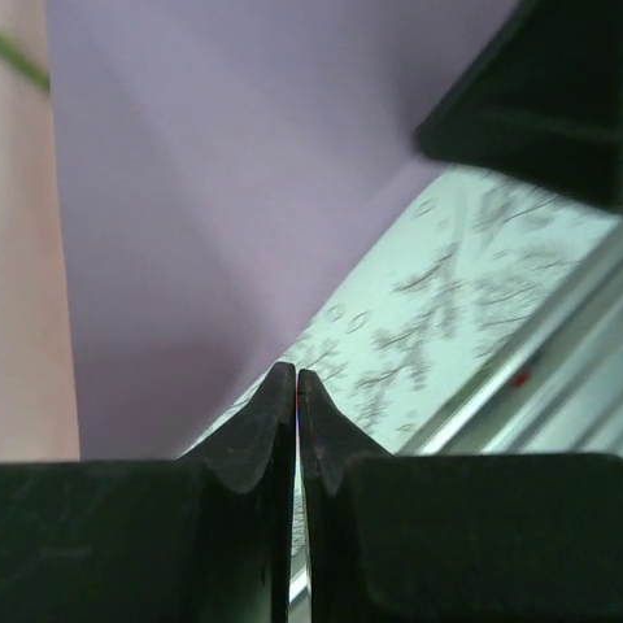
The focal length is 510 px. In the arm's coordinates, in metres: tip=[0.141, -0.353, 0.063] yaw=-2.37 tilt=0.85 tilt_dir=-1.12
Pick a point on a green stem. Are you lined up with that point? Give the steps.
Green stem: pixel (0, 46)
Going straight down, the gripper lands at: (251, 350)
Error right in the picture ≈ -0.082 m
Error up in the picture ≈ 0.102 m
Picture right, in the arm's axes = (cos(yaw), sin(yaw)) = (cos(-2.37), sin(-2.37)) = (-0.717, -0.697)
Picture up, in the arm's axes = (-sin(yaw), cos(yaw)) = (0.697, -0.717)
Move = error right × picture right + error up × picture up = -0.082 × (-0.717, -0.697) + 0.102 × (0.697, -0.717) = (0.130, -0.016) m
New position = tip + move = (0.141, -0.353) + (0.130, -0.016) = (0.271, -0.369) m
Length of the move = √(0.130² + (-0.016)²) = 0.131 m
Lined up (within 0.02 m)? 0.131 ≥ 0.02, so no
